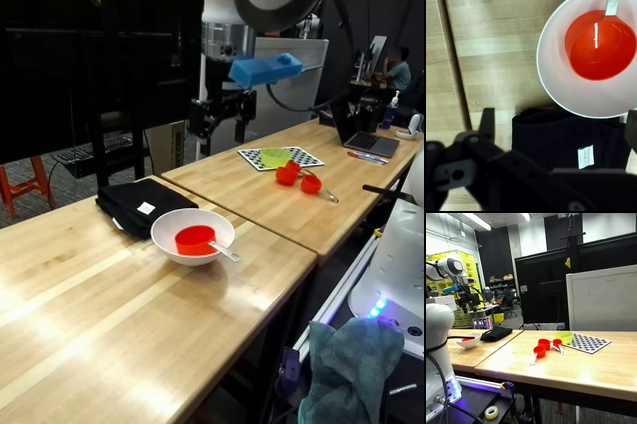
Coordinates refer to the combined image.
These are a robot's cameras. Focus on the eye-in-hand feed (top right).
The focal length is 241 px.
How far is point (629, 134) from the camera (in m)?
0.156
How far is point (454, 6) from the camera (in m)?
0.374
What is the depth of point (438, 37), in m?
0.393
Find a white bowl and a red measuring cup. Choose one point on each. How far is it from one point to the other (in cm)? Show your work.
White bowl: at (602, 98), depth ≈ 36.6 cm
Red measuring cup: at (612, 53), depth ≈ 36.7 cm
Difference across the image ≈ 7.1 cm
Depth difference = 36.7 − 36.6 = 0.1 cm
Distance = √(difference across the image² + depth difference²) = √(7.1² + 0.1²) = 7.1 cm
